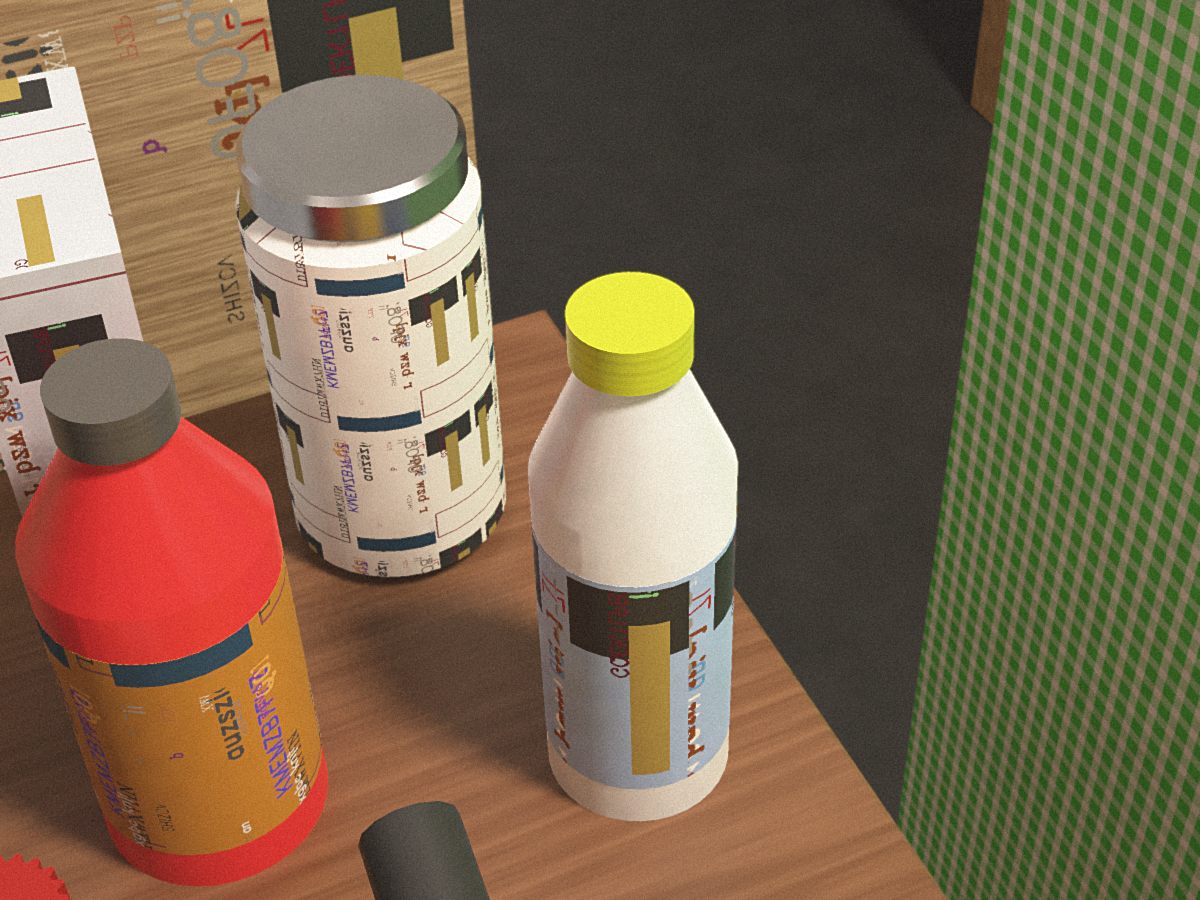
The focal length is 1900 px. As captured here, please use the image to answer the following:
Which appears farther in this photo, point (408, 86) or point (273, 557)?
point (408, 86)

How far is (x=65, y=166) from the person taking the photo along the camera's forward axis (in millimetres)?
489

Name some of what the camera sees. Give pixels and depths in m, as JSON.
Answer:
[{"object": "jar", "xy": [375, 320], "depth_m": 0.528}]

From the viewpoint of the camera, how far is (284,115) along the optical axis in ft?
1.749

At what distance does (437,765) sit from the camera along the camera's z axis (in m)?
0.551

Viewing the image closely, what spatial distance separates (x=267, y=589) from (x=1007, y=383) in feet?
1.404

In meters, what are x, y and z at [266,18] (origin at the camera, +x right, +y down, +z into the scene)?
(-0.121, -0.157, 0.689)

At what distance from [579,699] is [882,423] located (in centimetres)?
121.1

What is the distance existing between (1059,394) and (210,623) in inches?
16.78

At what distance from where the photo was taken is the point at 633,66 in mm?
2125

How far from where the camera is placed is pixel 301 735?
1.684ft

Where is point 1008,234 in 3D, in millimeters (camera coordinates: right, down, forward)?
(166, -87, 772)

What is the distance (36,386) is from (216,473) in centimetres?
6.0

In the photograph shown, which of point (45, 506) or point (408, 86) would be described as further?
point (408, 86)

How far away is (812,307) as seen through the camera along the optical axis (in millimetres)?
1807

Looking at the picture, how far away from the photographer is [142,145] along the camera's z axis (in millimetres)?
701

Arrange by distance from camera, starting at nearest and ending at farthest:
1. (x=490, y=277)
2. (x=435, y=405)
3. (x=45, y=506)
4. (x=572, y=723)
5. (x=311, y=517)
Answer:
(x=45, y=506) < (x=572, y=723) < (x=435, y=405) < (x=311, y=517) < (x=490, y=277)

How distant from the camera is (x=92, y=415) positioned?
16.92 inches
